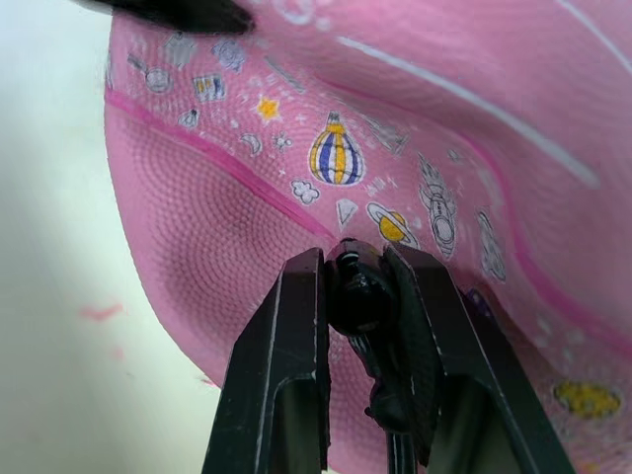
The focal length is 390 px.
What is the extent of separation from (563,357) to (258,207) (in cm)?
9.6

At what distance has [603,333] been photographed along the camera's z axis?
0.064 metres

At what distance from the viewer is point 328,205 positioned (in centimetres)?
13.3

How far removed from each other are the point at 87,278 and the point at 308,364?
0.192 metres

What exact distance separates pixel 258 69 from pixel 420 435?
4.19 inches

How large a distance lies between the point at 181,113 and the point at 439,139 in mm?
84

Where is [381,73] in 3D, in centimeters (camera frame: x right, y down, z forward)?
(1.1, -2.8, 6.7)

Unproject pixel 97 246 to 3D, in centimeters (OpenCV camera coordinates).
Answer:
(-12.5, 0.6, 21.6)

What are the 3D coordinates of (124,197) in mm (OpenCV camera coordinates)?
(-61, -12, 122)

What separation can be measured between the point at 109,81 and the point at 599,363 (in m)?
0.144

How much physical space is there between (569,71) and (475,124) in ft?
0.048

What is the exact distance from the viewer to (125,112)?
12.0cm

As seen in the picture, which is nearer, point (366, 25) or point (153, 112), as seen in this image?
point (366, 25)

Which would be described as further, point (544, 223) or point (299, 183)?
point (299, 183)

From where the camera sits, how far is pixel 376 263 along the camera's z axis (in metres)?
0.091

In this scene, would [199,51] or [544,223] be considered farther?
[199,51]

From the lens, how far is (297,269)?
0.085m

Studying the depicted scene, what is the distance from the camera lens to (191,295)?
0.391ft

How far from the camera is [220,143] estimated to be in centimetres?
12.8

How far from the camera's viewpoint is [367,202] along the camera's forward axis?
127 mm

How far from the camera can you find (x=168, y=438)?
17.2 cm
